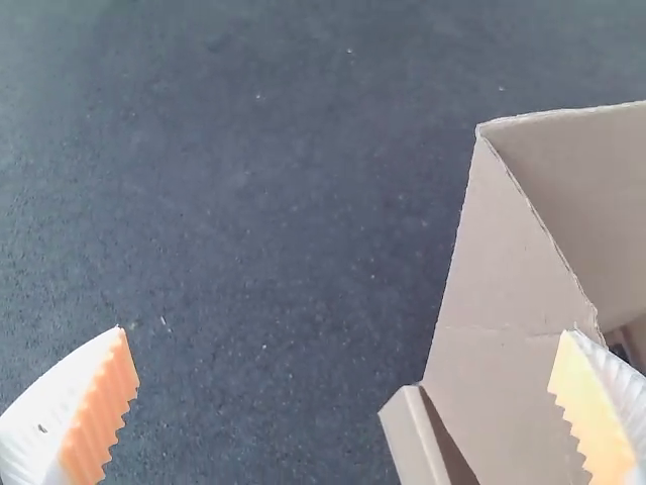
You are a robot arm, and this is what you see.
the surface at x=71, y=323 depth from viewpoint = 30 cm
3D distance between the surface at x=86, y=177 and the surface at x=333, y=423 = 23 cm
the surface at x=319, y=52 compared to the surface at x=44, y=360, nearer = The surface at x=44, y=360
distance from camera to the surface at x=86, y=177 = 35 cm
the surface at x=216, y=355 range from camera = 30 cm
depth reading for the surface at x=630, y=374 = 10 cm
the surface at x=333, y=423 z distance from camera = 29 cm
